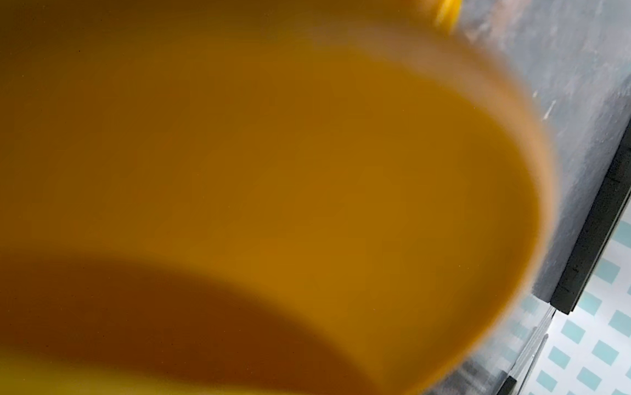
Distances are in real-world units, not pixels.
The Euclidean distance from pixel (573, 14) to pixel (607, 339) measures 23 inches.
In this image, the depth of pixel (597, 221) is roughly 13 inches.
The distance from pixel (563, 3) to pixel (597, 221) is 13 inches.
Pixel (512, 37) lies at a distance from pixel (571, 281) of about 16 inches.
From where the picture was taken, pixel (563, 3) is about 3 inches away.
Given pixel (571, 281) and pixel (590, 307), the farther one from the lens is pixel (590, 307).
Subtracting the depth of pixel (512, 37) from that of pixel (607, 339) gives 16 inches.
